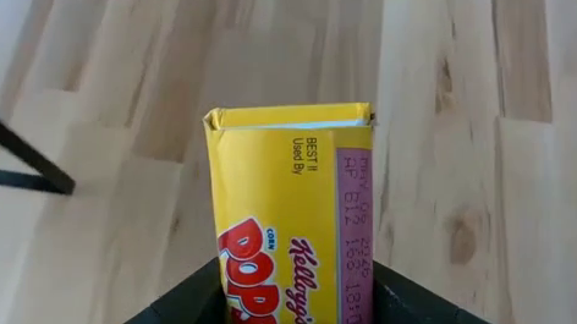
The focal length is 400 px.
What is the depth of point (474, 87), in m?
0.30
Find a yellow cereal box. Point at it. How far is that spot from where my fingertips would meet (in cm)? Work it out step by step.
Where the fingertips would meet: at (297, 276), depth ≈ 11.0 cm
Yellow cereal box: at (289, 150), depth ≈ 8.0 cm
Ahead = object depth - fingertip depth = 8.0 - 11.0 = -3.0 cm
Right of the fingertips ≈ -0.4 cm
Down from the fingertips ≈ -3.0 cm
Distance = √(ahead² + right² + down²) = √((-3.0)² + (-0.4)² + (-3.0)²) = 4.3 cm
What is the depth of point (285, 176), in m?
0.08
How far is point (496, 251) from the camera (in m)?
0.27
